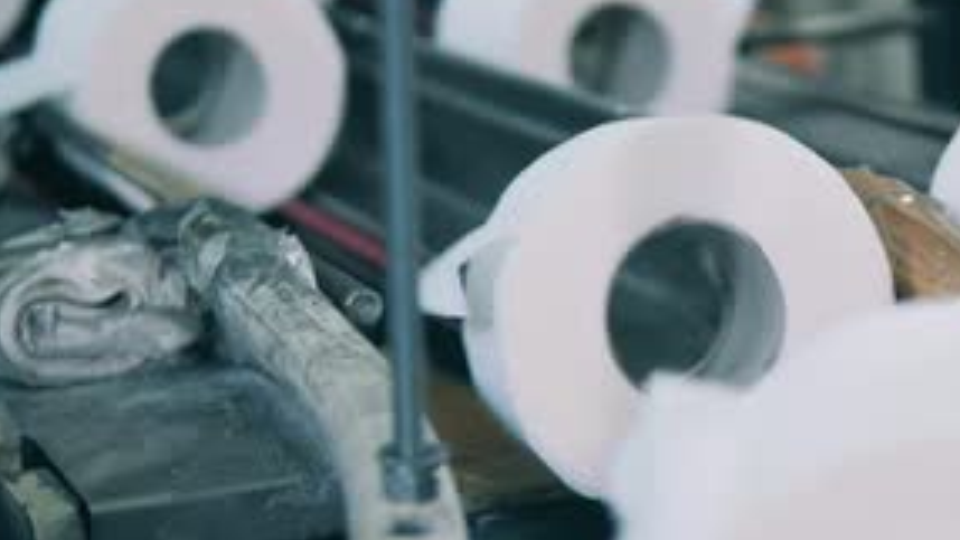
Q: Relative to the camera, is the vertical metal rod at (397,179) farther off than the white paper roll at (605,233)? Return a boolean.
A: false
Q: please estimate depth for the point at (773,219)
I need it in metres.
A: about 0.871 m
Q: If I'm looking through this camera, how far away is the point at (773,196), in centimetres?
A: about 87.0 cm
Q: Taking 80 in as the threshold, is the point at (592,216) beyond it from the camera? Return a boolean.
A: false
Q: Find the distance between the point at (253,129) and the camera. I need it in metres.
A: about 1.235 m
